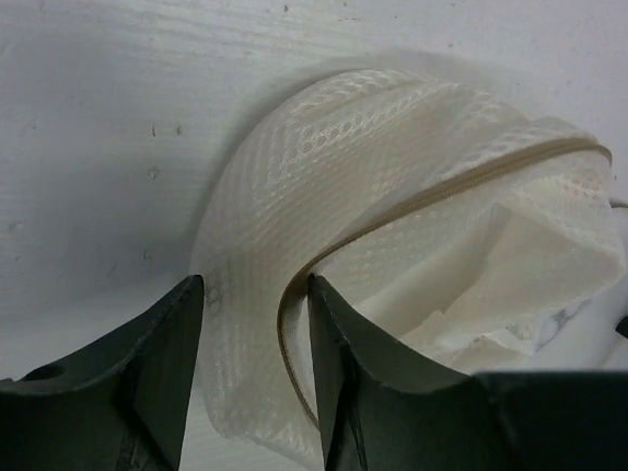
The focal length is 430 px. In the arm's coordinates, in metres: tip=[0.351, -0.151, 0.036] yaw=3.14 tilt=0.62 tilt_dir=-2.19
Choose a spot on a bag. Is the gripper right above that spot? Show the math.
Bag: pixel (454, 216)
Spot straight below the gripper: (254, 273)
Gap right in the image ≈ 0.074 m
Gap up in the image ≈ 0.017 m
Image right, in the arm's axes = (cos(yaw), sin(yaw)) = (cos(3.14), sin(3.14)) = (-1.000, 0.002)
Image up, in the arm's axes = (-sin(yaw), cos(yaw)) = (-0.002, -1.000)
Move = gap right × image right + gap up × image up = 0.074 × (-1.000, 0.002) + 0.017 × (-0.002, -1.000) = (-0.074, -0.017) m
New position = tip + move = (0.351, -0.151) + (-0.074, -0.017) = (0.277, -0.168) m
Distance to move = √((-0.074)² + (-0.017)²) = 0.076 m
Lined up (within 0.02 m)? 0.076 ≥ 0.02, so no
